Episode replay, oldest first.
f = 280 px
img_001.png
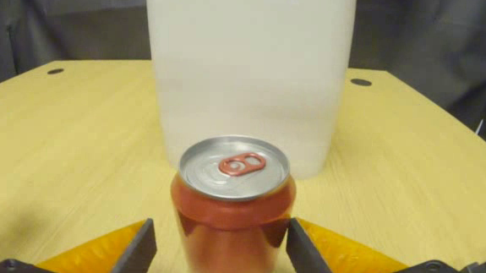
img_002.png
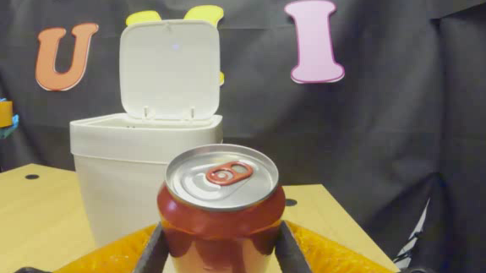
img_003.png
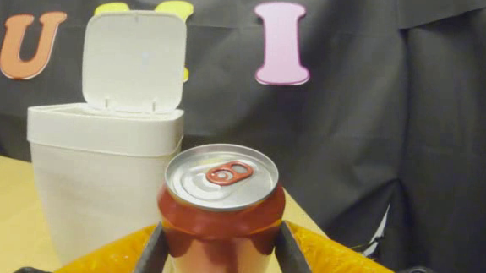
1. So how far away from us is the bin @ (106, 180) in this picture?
About 279 mm from the camera.
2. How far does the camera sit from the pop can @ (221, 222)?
The depth is 108 mm.
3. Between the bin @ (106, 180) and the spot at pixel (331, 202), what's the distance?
They're about 758 mm apart.
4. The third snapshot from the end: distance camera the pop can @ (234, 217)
117 mm.
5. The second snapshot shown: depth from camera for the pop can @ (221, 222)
106 mm.
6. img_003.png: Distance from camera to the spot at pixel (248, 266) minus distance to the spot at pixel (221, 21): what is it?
Something like -665 mm.
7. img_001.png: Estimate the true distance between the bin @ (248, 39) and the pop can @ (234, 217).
Close to 163 mm.
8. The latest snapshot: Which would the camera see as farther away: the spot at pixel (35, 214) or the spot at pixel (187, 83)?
I'd go with the spot at pixel (187, 83).
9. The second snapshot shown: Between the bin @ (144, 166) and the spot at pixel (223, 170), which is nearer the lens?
The spot at pixel (223, 170) is closer.
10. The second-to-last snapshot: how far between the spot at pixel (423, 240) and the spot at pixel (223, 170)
Best guess: 1005 mm.
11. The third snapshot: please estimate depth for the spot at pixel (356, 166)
It's roughly 837 mm from the lens.
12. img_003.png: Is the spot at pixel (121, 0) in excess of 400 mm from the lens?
yes
